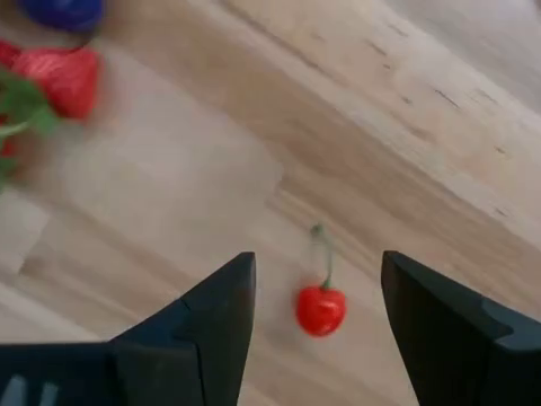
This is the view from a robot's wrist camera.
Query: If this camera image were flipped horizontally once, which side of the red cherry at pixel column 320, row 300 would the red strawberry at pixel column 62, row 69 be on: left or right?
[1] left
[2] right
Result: 2
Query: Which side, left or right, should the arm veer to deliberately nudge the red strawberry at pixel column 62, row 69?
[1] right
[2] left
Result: 2
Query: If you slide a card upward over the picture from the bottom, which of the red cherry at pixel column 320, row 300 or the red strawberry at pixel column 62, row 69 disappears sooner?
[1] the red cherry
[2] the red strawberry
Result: 1
